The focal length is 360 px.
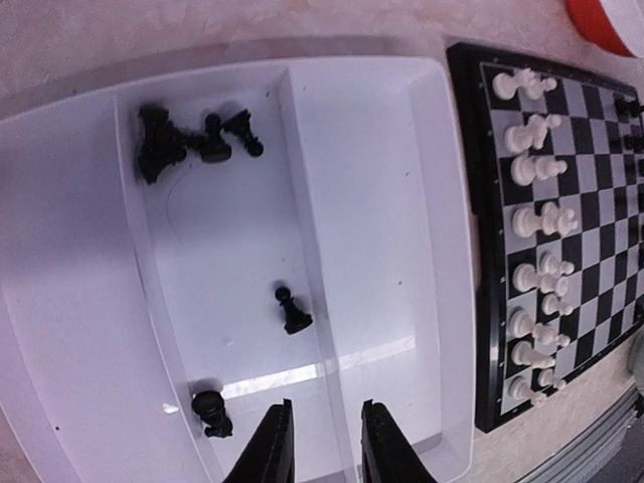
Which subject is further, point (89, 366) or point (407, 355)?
point (407, 355)

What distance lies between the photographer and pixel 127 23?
0.151 m

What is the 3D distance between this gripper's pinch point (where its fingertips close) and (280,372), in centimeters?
10.2

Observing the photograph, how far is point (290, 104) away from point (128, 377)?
17.2 centimetres

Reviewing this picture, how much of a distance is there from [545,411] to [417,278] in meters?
0.222

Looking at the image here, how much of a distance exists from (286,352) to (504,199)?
0.164 m

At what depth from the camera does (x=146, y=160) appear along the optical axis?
0.152 meters

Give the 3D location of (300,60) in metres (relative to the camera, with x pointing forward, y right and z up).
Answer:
(0.149, -0.011, 0.083)

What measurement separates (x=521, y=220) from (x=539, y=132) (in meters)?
0.058

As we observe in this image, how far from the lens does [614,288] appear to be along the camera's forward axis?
0.262m

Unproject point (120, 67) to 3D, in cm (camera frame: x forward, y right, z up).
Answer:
(15.3, -10.9, 9.3)

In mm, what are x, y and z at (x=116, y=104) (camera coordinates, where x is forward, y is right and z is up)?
(135, -95, 63)

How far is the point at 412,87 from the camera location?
0.627 ft

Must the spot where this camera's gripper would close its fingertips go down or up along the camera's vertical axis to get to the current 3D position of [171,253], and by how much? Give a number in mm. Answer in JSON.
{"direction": "up", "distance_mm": 45}

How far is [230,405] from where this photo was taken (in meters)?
0.185

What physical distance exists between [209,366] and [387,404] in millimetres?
116

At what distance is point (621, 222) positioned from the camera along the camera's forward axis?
0.258 meters

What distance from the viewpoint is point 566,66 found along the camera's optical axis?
22.3 cm

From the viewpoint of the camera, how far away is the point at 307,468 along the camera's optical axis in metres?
0.202

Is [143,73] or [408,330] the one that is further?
[408,330]

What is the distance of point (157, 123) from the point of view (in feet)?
0.499

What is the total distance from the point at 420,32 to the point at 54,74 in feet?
0.736

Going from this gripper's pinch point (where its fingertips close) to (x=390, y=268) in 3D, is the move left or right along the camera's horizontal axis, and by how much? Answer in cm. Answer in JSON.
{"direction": "right", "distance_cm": 3.8}

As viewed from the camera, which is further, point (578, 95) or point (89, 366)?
point (578, 95)

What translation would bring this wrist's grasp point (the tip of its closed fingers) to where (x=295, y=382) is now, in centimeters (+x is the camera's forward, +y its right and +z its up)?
(9.8, -1.7, -3.0)

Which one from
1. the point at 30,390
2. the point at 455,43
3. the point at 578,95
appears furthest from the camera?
the point at 578,95

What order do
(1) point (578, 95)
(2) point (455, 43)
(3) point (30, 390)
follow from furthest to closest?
(1) point (578, 95)
(2) point (455, 43)
(3) point (30, 390)
